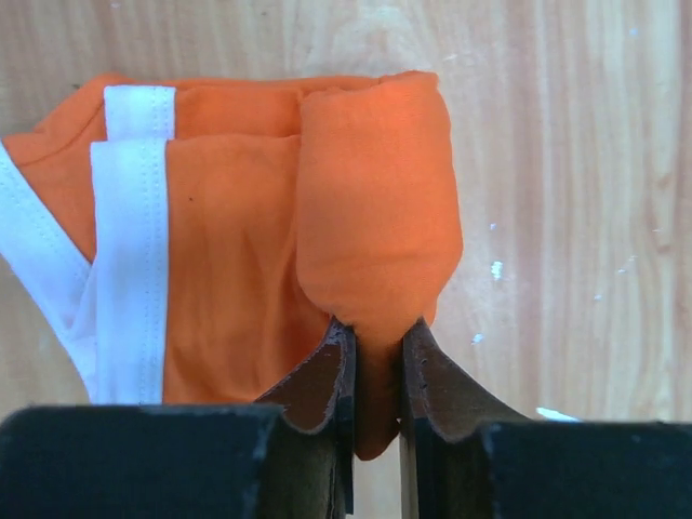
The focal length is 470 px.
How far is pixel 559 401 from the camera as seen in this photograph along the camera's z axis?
0.173 m

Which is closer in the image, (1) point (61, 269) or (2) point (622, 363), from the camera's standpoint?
(1) point (61, 269)

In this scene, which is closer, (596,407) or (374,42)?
(374,42)

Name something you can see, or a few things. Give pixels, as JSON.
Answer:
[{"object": "white bands", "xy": [131, 249]}]

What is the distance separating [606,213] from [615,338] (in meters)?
0.048

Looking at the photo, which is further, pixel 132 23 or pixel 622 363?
pixel 622 363

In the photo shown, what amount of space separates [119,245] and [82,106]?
42mm

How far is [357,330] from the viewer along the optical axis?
0.121 metres

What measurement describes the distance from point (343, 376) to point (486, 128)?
10.3 cm

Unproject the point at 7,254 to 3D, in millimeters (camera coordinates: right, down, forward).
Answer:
(-102, -1, 149)

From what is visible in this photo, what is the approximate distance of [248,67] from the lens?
0.151 m

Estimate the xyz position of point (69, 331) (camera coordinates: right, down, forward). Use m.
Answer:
(-0.086, 0.023, 0.153)

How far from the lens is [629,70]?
149mm

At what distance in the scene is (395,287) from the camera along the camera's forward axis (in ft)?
0.389

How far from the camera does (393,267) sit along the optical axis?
0.119m

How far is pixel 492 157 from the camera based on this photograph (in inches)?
6.10

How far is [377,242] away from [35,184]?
0.342 ft

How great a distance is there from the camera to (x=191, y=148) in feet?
0.455
